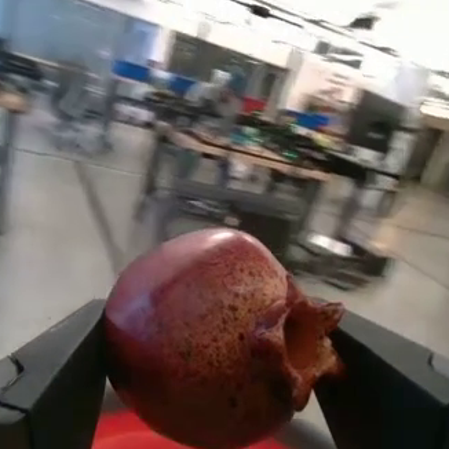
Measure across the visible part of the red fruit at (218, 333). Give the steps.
Physical size ≈ 4.1 cm
Edge pixels: (147, 424), (276, 261)
Size in the image = √((276 - 147)² + (424 - 261)²) = 208 px
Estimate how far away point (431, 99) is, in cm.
451.4
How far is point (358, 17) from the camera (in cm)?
425.8
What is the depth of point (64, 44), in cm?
405.1
